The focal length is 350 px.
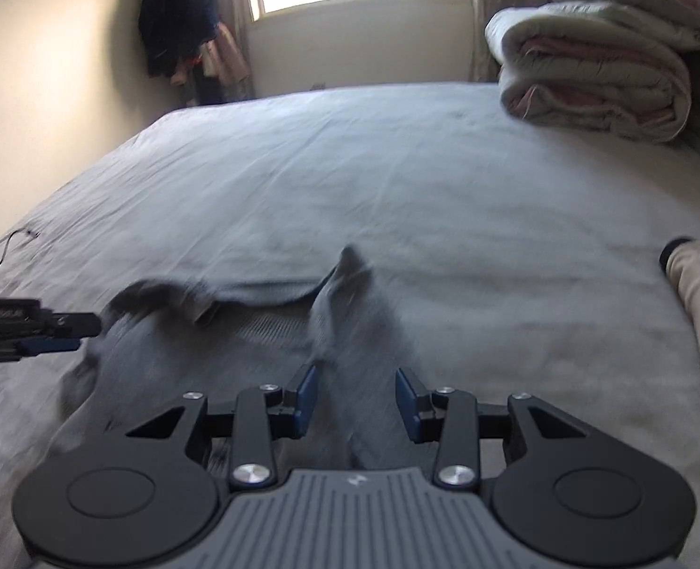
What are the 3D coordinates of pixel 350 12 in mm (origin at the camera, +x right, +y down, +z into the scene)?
(-2, -1703, 1707)

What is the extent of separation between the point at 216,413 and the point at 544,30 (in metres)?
0.827

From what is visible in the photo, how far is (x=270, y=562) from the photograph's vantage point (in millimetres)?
36

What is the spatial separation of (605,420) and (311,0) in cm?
257.9

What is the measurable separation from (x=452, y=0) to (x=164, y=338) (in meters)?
2.283

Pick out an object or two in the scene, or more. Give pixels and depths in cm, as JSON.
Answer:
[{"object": "folded quilt", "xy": [596, 70], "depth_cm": 50.7}, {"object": "grey bed", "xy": [399, 174], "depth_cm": 46.9}]

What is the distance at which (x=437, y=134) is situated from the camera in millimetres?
593

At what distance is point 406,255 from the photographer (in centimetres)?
32.1

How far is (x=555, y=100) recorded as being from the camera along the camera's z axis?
0.584 m

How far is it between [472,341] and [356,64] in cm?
221.7

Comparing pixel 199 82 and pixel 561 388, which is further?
pixel 199 82

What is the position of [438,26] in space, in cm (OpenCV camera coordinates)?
(52.3, -156.1, 164.7)

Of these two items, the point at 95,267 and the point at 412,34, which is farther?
the point at 412,34

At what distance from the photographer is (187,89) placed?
2.015 meters

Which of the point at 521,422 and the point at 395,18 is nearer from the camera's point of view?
the point at 521,422

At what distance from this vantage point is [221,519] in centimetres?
4.5

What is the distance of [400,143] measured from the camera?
57.2 centimetres

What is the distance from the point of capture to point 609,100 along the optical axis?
536mm
